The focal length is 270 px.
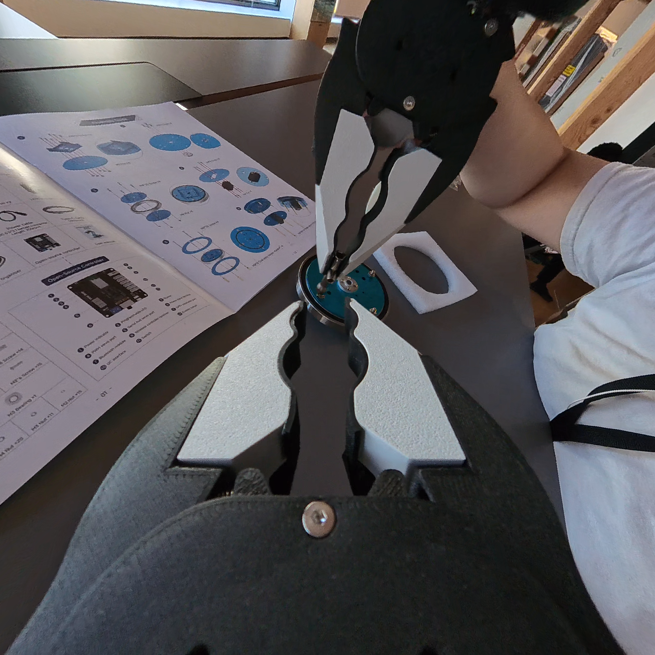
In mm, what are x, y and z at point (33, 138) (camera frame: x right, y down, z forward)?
(-269, -173, 252)

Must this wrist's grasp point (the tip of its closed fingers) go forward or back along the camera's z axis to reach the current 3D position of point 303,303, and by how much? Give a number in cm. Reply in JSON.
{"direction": "back", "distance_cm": 2.4}

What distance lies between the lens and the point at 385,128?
0.168 m

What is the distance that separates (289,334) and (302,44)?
106.9cm

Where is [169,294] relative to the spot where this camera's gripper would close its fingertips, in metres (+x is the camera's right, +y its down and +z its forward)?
(-0.119, -0.010, 0.055)

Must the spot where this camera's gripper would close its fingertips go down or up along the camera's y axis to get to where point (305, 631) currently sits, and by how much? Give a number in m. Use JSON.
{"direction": "down", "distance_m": 0.057}

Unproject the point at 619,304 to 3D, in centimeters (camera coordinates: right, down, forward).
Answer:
(31.0, -2.5, 29.2)

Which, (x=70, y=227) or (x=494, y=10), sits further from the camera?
(x=70, y=227)

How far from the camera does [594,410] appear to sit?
0.837 feet

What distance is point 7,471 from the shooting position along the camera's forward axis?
0.436ft

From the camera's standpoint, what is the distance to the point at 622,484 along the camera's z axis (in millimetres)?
218

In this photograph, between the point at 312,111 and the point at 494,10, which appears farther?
the point at 312,111

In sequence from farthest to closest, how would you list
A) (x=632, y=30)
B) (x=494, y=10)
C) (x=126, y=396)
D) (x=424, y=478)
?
(x=632, y=30), (x=126, y=396), (x=494, y=10), (x=424, y=478)

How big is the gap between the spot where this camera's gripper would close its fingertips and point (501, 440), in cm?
10.4

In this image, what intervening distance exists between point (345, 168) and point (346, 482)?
0.670ft

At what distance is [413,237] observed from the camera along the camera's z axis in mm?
386

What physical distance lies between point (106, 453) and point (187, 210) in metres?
0.224

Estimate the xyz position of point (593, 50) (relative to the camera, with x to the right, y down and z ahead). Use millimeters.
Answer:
(3649, -3799, 3771)

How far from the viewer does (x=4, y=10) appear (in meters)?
1.091

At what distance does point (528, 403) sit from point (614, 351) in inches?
3.59

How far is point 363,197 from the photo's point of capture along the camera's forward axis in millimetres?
423

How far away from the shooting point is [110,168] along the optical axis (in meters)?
0.268

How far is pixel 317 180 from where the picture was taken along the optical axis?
0.559 feet

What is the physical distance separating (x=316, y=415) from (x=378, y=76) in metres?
0.208

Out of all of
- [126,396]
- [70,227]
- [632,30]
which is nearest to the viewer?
[126,396]

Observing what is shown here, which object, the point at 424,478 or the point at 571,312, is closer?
the point at 424,478

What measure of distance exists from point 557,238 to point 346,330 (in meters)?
0.369
